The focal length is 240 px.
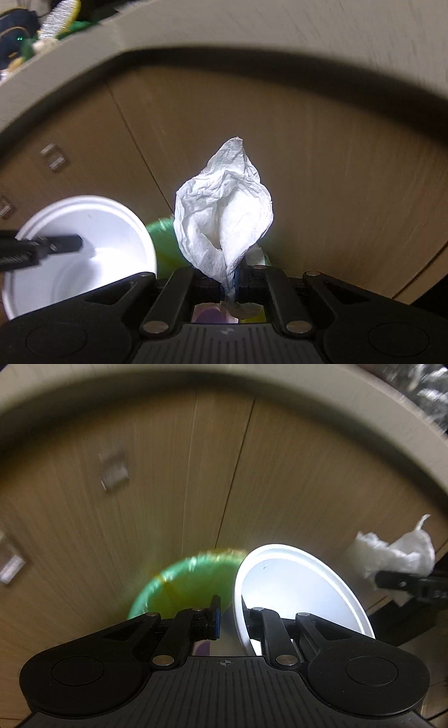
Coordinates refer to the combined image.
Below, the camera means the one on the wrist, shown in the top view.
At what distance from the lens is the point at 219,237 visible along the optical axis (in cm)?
9.3

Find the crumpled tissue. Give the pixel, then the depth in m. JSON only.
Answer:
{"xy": [224, 212], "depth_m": 0.093}

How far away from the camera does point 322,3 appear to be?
9.0cm

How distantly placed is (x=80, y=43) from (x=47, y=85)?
0.220ft

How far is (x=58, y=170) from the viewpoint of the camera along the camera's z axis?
0.299 meters

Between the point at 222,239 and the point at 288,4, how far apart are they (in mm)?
125

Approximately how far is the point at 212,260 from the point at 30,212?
14.31 inches

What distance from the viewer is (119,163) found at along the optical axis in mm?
368

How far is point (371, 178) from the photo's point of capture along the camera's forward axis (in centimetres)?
15.5

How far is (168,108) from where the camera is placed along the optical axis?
31.9cm

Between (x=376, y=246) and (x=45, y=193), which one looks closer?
(x=376, y=246)

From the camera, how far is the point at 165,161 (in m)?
0.413

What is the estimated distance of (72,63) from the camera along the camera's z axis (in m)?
0.239

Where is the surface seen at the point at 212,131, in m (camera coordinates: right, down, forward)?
(-0.015, -0.060, 0.285)

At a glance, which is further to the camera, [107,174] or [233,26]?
[107,174]

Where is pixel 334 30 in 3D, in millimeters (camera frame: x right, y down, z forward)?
(57, -81, 100)

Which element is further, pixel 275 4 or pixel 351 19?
pixel 275 4

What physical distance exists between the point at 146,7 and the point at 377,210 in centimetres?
26.8
